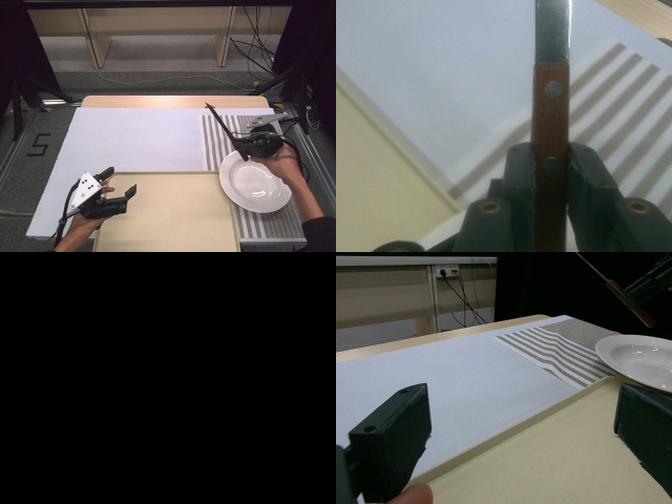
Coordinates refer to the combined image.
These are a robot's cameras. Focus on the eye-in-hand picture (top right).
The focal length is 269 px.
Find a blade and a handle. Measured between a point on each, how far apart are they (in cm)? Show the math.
Blade: pixel (553, 29), depth ≈ 8.5 cm
Handle: pixel (549, 183), depth ≈ 8.7 cm
Offset across the image ≈ 4.9 cm
Depth offset = 8.7 − 8.5 = 0.2 cm
Total distance = √(offset across the image² + depth offset²) = √(4.9² + 0.2²) = 4.9 cm
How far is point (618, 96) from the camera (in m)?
0.28
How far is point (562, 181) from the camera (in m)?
0.09
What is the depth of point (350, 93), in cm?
26.2
